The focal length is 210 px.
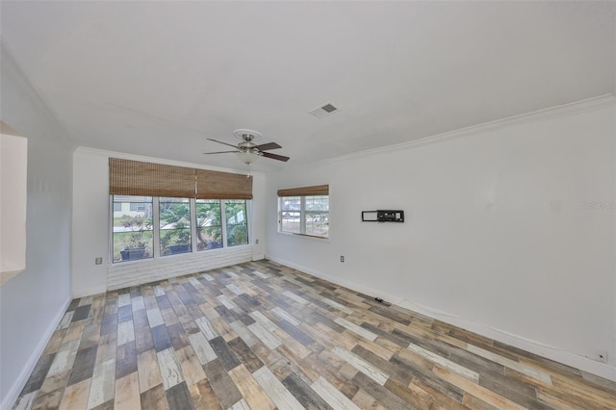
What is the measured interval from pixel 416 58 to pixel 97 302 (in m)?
5.06

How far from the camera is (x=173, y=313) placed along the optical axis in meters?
2.98

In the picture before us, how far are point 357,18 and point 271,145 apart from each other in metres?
1.41

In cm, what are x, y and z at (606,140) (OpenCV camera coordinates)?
(269, -58, 191)

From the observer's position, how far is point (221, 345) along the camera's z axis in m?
2.32

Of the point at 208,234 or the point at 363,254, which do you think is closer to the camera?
the point at 363,254

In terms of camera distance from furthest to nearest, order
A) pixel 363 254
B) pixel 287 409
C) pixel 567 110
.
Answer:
pixel 363 254, pixel 567 110, pixel 287 409

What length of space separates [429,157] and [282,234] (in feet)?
11.9

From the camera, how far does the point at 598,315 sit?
195 centimetres

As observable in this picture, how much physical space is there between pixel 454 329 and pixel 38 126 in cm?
502

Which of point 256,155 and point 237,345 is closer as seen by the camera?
point 237,345

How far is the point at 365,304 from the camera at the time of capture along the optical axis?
326 centimetres

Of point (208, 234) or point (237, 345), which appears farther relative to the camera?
point (208, 234)

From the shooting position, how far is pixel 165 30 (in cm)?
117

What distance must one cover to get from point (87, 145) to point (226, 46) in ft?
12.0

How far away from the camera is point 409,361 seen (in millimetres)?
2092

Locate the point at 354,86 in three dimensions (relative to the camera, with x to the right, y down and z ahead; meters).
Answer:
(0.37, -0.95, 1.71)

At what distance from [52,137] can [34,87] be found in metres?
1.05

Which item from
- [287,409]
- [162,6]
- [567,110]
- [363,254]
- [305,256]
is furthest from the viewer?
[305,256]

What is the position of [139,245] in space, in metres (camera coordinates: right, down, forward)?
(-3.34, 0.81, 4.20)

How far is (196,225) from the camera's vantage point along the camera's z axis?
4867 mm

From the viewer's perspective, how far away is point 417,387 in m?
1.80

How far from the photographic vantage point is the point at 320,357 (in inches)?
84.3
